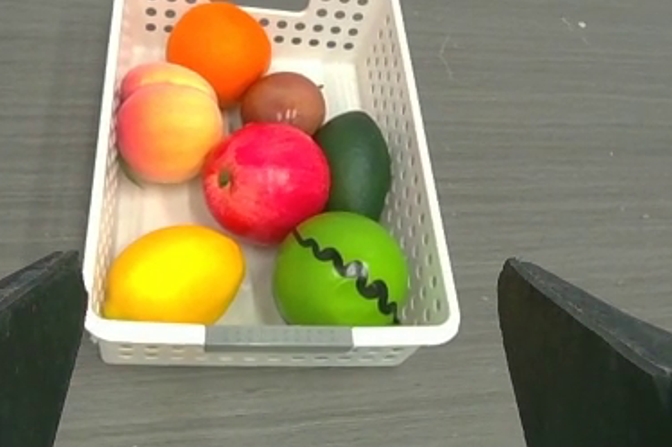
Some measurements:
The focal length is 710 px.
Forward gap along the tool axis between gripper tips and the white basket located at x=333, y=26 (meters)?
0.38 meters from the fingertips.

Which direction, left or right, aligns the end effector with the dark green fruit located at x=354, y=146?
Right, I think.

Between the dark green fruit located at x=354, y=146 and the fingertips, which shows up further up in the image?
The dark green fruit located at x=354, y=146 is further up in the image.

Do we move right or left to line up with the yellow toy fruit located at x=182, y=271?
I'd say left.

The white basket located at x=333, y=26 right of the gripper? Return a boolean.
true

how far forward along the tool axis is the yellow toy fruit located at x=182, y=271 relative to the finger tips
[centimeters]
About 13 centimeters along the axis.

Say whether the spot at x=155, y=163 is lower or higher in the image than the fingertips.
In the image, the spot at x=155, y=163 appears higher than the fingertips.

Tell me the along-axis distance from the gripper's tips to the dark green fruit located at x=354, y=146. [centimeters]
25 centimeters from the fingertips.

